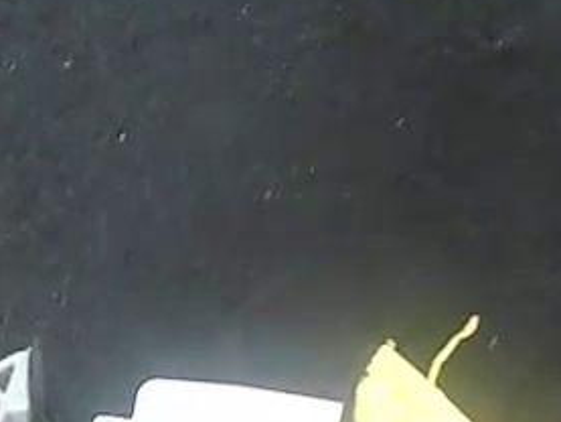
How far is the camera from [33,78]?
174 millimetres

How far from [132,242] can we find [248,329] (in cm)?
2.8

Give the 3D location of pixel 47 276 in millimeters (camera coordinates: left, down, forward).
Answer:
(44, 12, 170)

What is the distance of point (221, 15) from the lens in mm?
188

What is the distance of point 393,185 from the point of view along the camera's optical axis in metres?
0.194

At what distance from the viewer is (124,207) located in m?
0.176

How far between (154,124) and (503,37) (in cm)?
7.7

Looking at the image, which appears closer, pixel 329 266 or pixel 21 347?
pixel 21 347

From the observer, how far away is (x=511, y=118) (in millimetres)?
203

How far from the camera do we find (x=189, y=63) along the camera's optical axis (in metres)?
0.184

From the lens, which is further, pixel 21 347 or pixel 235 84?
pixel 235 84

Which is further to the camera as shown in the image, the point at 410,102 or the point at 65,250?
the point at 410,102

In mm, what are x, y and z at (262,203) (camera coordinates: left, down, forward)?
(4, -1, 185)

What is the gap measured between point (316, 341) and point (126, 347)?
38mm

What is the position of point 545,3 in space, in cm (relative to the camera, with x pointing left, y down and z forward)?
(-5.5, -4.4, 20.9)

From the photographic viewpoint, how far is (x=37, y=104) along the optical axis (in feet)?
0.570

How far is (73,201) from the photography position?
173 millimetres

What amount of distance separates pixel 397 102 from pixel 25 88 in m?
0.076

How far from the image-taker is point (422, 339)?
19.1 centimetres

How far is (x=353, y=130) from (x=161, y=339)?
0.058 m
